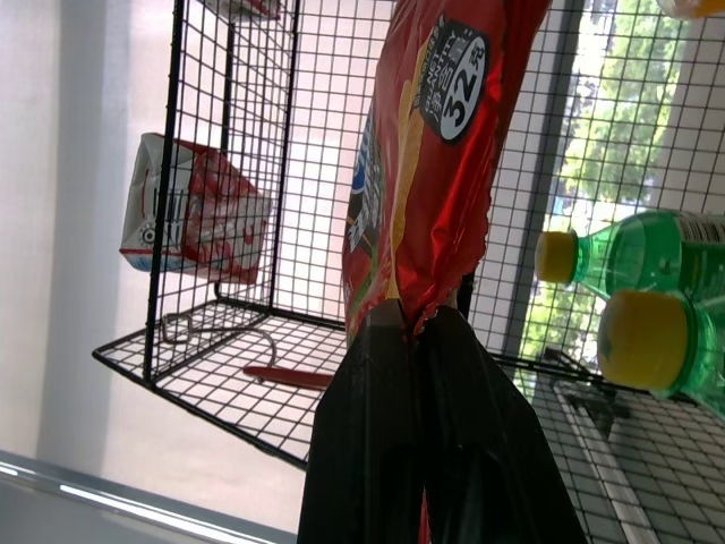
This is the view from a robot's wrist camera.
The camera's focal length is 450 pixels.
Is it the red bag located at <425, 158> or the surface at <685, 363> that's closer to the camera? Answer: The red bag located at <425, 158>.
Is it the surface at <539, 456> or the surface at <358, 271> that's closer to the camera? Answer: The surface at <539, 456>.
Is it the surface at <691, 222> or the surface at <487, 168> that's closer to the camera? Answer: The surface at <487, 168>.
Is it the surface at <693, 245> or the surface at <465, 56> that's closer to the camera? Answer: The surface at <465, 56>.
